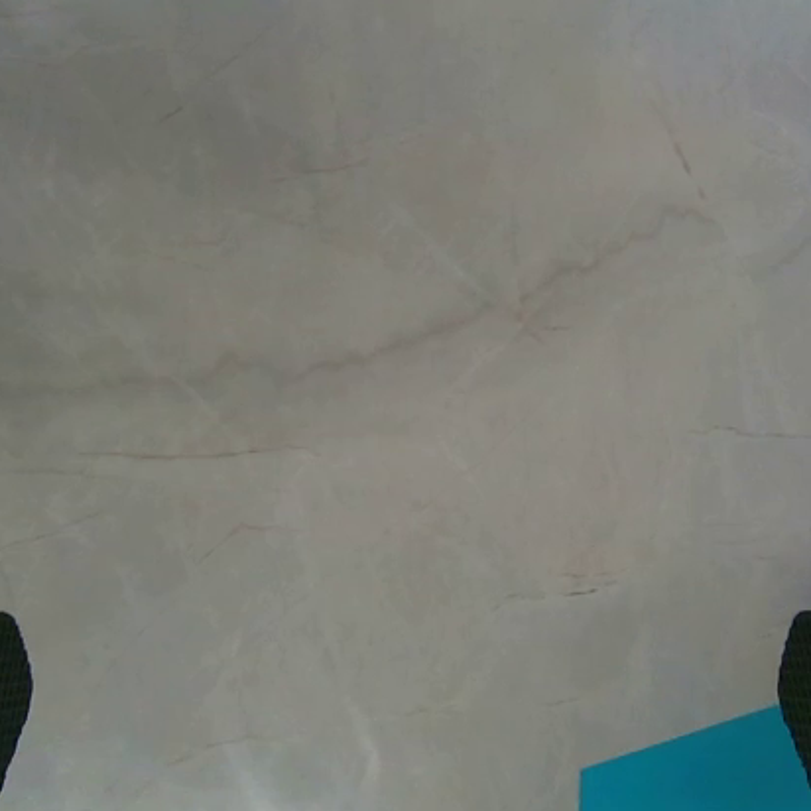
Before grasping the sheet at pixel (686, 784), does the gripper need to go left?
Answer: no
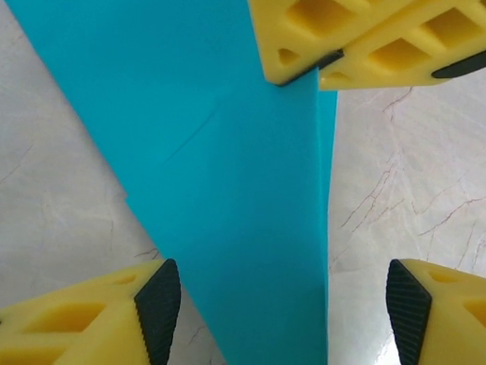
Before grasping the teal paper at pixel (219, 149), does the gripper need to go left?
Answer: yes
